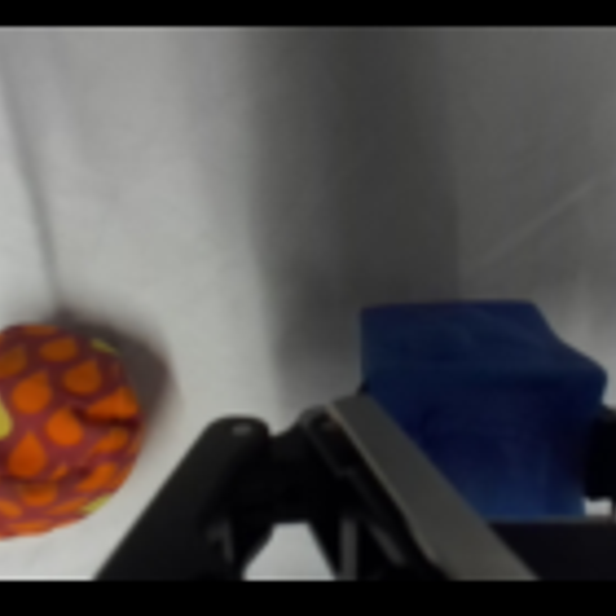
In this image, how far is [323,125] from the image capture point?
0.175 m

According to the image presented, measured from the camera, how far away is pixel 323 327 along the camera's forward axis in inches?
7.50

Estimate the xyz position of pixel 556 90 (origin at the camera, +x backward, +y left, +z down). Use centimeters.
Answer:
(-16.5, -8.0, -7.0)

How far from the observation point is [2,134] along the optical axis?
18.6cm

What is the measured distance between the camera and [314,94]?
0.173 m

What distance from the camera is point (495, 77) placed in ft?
0.545

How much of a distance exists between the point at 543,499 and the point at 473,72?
0.129 m

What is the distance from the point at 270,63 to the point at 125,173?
61 millimetres

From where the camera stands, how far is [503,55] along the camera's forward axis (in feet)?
0.540

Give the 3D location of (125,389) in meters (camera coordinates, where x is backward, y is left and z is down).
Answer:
(-0.170, 0.056, 0.025)

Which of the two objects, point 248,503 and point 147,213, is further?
point 147,213

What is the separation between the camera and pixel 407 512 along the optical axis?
0.079 meters

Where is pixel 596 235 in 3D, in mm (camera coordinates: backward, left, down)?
(-174, -98, -25)

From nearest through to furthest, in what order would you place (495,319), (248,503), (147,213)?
(248,503) < (495,319) < (147,213)

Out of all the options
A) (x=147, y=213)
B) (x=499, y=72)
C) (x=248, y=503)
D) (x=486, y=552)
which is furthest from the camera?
(x=147, y=213)

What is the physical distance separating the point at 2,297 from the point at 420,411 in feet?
0.517

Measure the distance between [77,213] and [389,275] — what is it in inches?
4.30

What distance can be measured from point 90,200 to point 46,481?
0.092 metres

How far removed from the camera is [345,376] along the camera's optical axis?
0.193m

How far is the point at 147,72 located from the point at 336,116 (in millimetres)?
62

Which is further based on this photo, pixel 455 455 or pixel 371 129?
pixel 371 129

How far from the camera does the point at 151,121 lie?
18.1 centimetres

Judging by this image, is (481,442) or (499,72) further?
(499,72)
